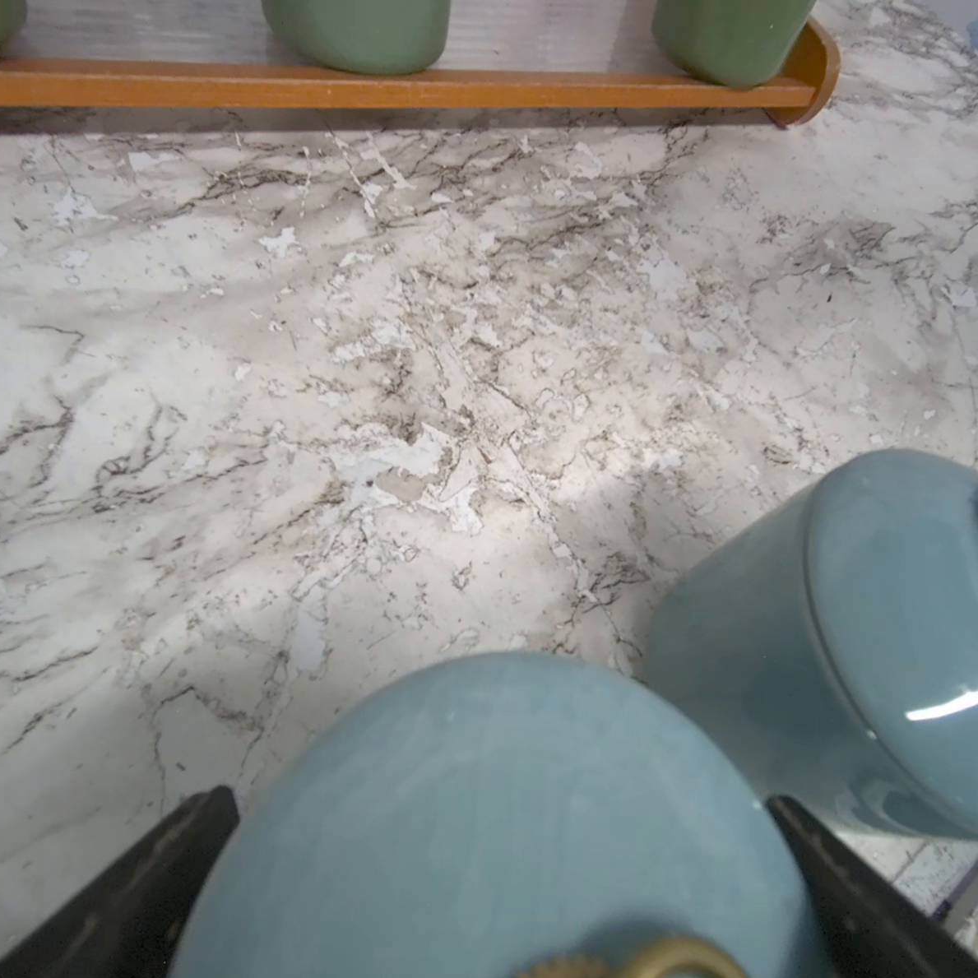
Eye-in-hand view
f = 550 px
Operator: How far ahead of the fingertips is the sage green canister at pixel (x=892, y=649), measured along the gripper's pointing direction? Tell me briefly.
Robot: About 0.6 inches along the axis.
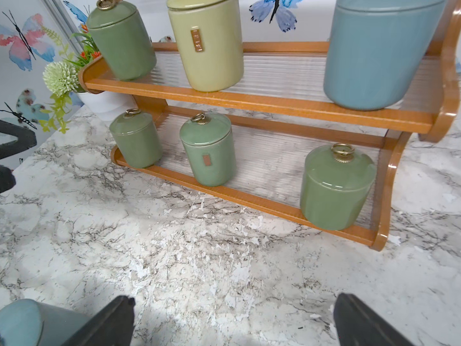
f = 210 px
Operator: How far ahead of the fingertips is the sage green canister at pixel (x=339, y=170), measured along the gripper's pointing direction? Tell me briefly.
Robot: About 6.2 inches along the axis.
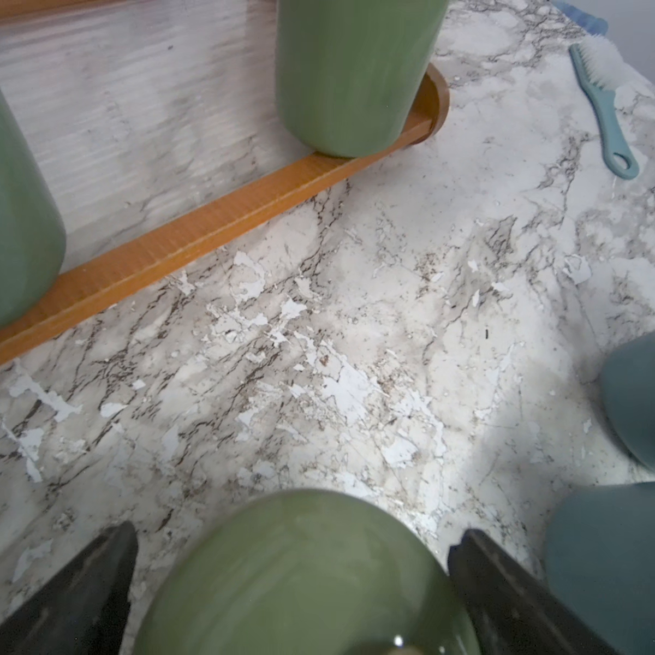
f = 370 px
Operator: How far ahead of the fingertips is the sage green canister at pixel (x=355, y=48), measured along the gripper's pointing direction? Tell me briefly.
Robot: About 4.6 inches along the axis.
